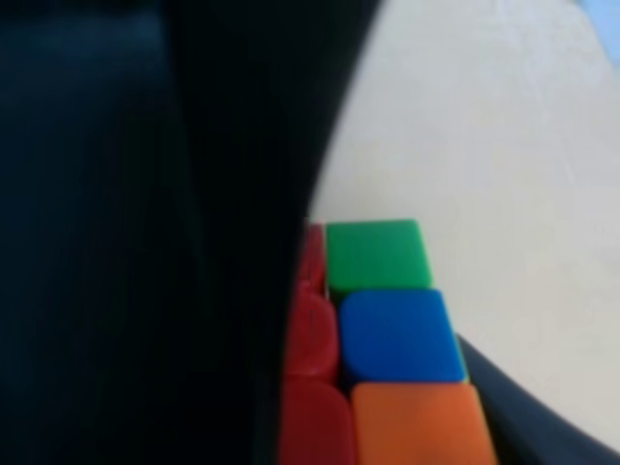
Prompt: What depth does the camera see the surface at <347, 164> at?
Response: roughly 491 mm

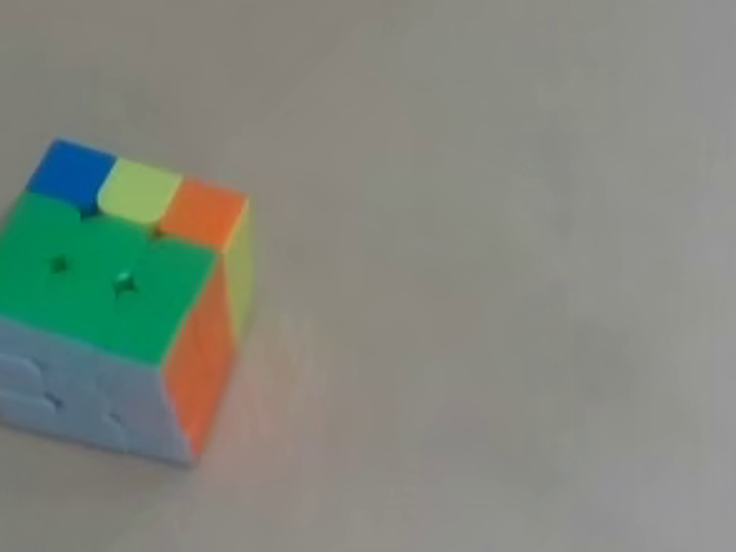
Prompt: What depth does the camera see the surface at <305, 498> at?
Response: roughly 402 mm

